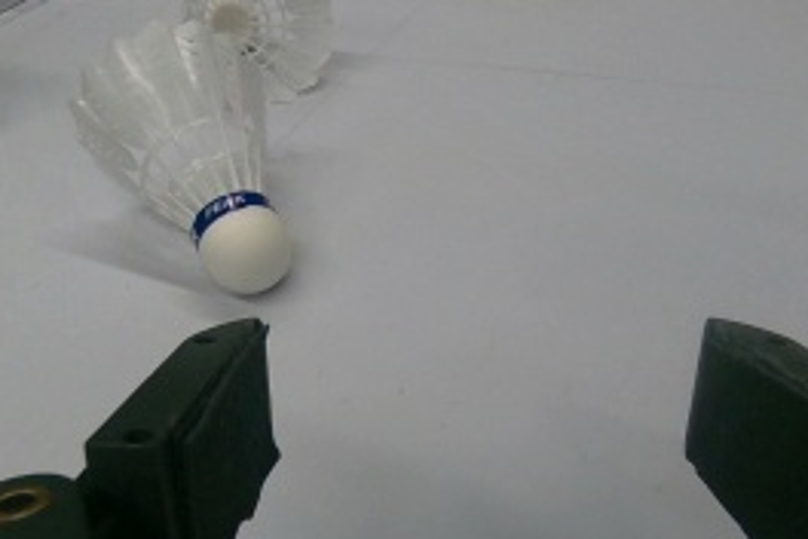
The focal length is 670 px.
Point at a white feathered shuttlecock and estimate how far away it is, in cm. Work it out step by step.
Position in the image: (169, 108)
Endpoints: (112, 47), (279, 218)
Span in pixels = √((279 - 112)² + (218 - 47)²) = 239 px
Actual span ≈ 7.1 cm
Distance from the camera = focal length · actual span / span in pixels = 670 · 7.1 / 239 = 19.9 cm
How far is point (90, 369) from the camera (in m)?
0.182
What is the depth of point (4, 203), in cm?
24.7
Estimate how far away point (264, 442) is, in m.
0.096
